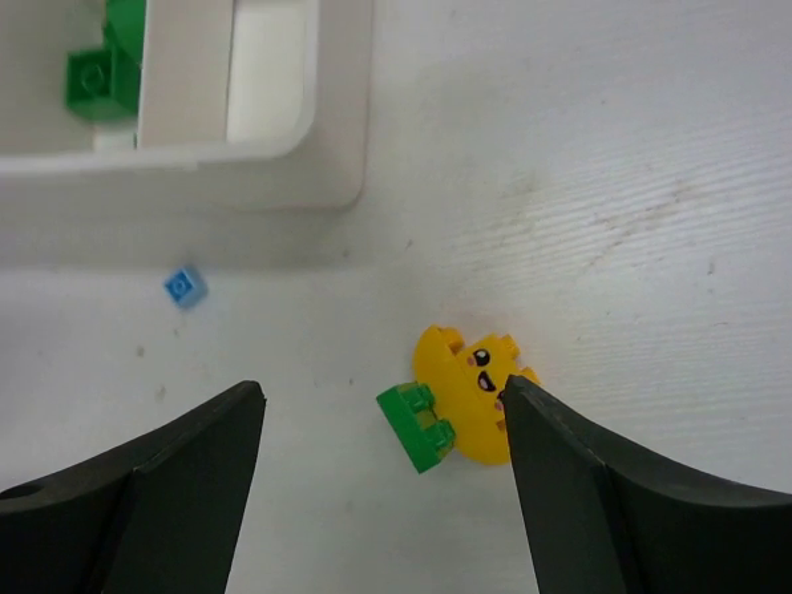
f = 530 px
Should the end effector go left or right so it's aligned with the green lego at 427,437? Format: JSON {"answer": "right"}
closest to fingertips? the yellow-orange lego at 465,378 / the blue brick at 188,289
Format: JSON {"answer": "yellow-orange lego"}
How far ahead along the tool axis is the green lego at 427,437 from the TCP, in centimetres? Format: JSON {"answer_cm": 0.7}
